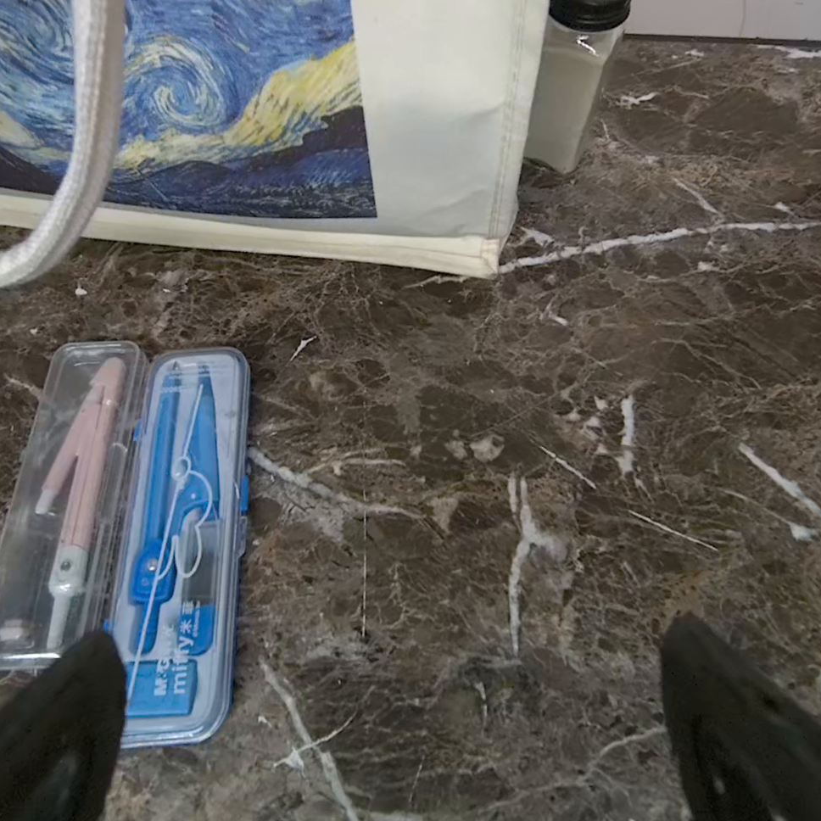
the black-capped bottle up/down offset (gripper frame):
Up: 7.5 cm
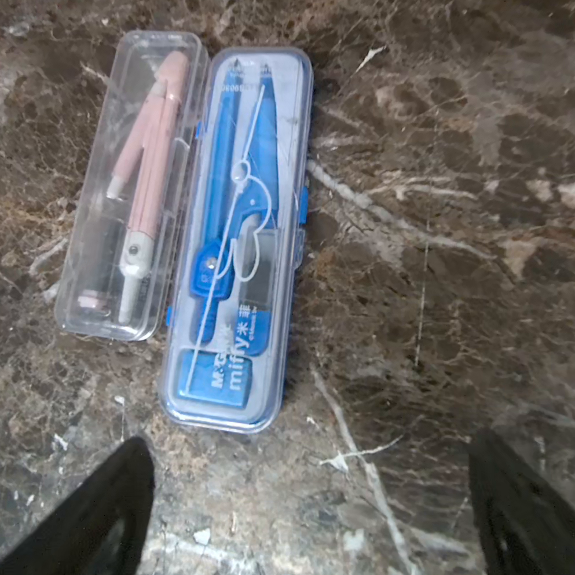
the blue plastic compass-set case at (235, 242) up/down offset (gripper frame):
Up: 1.2 cm
